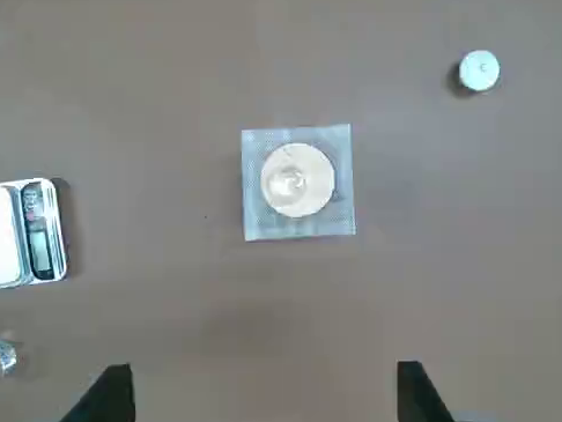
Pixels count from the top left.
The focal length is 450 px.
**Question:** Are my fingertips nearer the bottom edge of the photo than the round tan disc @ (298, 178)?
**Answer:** Yes

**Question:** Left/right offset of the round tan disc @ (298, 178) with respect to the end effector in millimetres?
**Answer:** 13 millimetres to the right

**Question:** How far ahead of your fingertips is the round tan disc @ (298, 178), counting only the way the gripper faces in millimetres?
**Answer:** Approximately 355 millimetres

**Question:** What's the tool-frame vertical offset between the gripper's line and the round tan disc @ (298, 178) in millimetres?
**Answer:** 48 millimetres up

